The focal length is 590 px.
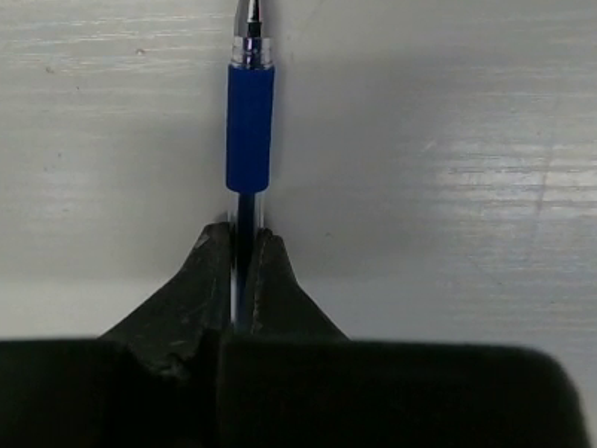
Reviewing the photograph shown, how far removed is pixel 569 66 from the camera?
0.14 meters

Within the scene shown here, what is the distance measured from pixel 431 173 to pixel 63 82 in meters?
0.09

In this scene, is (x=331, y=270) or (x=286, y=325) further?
(x=331, y=270)

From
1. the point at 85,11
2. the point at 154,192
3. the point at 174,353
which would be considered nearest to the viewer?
the point at 174,353

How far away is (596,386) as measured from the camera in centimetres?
17.9

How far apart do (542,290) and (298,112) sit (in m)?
0.08

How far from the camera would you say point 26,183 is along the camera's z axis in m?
0.14

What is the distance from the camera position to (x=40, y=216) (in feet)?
0.48

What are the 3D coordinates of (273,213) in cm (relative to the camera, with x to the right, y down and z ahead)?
(-0.7, -0.3, 15.0)

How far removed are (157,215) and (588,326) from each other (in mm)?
123

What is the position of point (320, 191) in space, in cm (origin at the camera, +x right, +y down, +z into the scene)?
(0.5, -0.8, 14.7)

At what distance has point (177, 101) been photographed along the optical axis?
13.6cm

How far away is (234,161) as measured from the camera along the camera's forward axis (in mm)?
135

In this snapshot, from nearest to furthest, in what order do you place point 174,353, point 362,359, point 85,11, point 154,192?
point 362,359, point 174,353, point 85,11, point 154,192

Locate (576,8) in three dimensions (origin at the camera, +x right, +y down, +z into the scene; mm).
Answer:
(62, -48, 130)

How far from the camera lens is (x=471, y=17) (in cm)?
13.0

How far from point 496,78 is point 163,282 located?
0.324 feet

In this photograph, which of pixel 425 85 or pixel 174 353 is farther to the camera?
pixel 425 85

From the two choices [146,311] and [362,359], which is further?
[146,311]

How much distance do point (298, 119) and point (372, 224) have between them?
0.03 meters

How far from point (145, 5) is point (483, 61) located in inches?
3.07

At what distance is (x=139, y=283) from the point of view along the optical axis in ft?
0.52

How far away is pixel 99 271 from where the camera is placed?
0.15m
